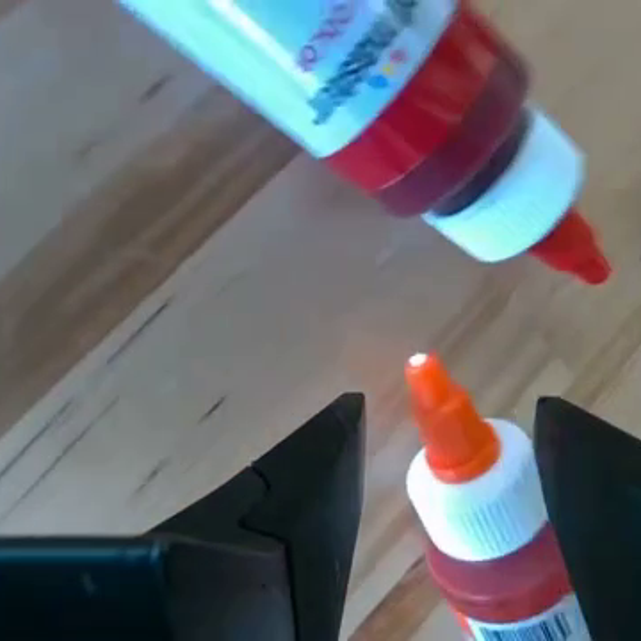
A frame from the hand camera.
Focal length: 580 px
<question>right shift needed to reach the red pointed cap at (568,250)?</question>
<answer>Yes.</answer>
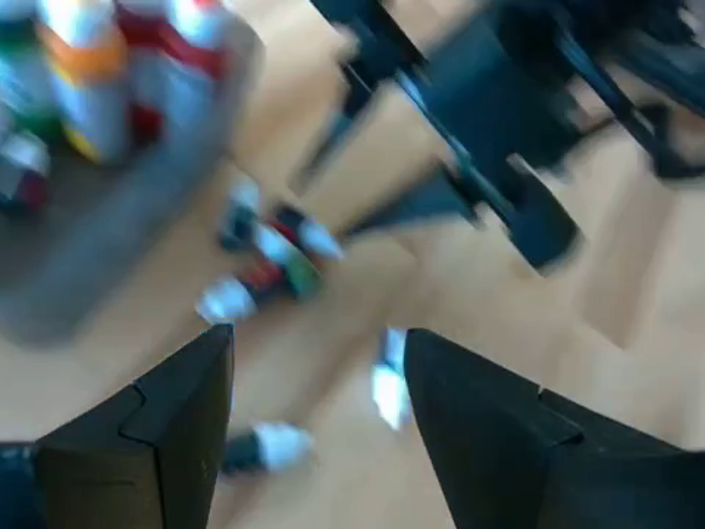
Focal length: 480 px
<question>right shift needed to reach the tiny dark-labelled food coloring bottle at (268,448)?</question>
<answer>No.</answer>
